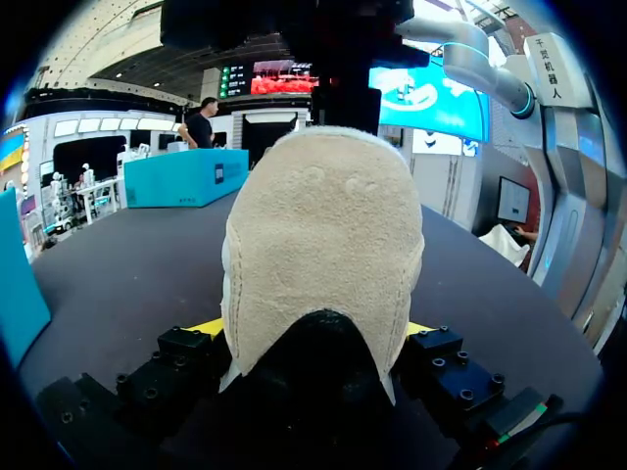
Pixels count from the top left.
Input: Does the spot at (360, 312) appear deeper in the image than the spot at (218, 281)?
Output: no
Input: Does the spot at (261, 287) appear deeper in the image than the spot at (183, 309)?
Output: no
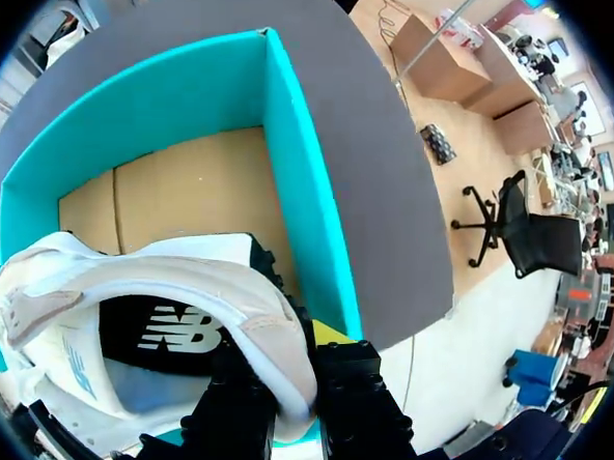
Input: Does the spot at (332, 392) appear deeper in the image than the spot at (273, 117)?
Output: no
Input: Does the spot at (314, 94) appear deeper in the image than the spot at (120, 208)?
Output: yes
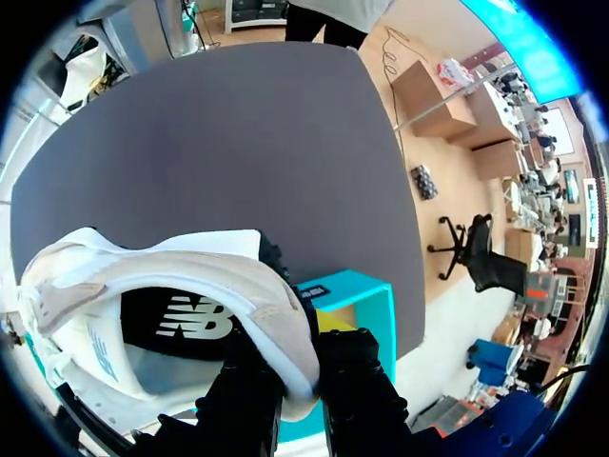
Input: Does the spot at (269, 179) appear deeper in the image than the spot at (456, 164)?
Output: no
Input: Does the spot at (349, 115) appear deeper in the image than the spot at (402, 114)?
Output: no
